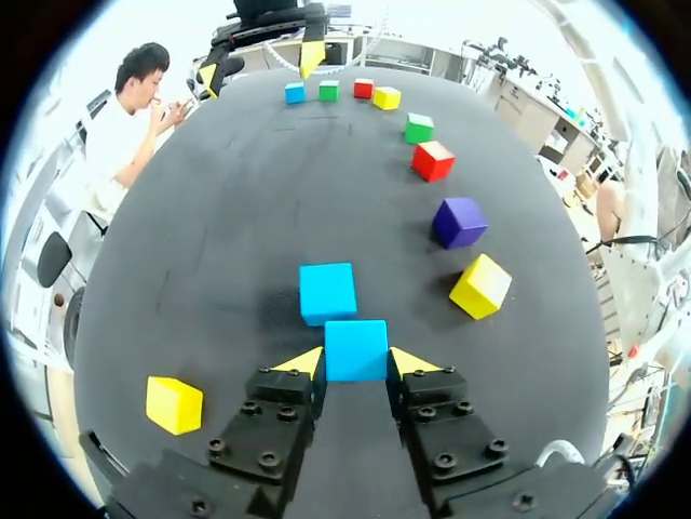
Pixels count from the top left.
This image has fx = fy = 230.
Ranking the spot at pixel column 478, row 306 and the spot at pixel column 447, row 224 by depth, the farther comes out as the spot at pixel column 447, row 224.
Of the spot at pixel column 534, row 237 and the spot at pixel column 305, row 252, the one farther from the camera is the spot at pixel column 534, row 237.
The range from the camera to the spot at pixel column 330, row 191 is 8.0 inches.
distance from the spot at pixel column 478, row 306 to the spot at pixel column 447, row 224 is roughly 2.7 inches
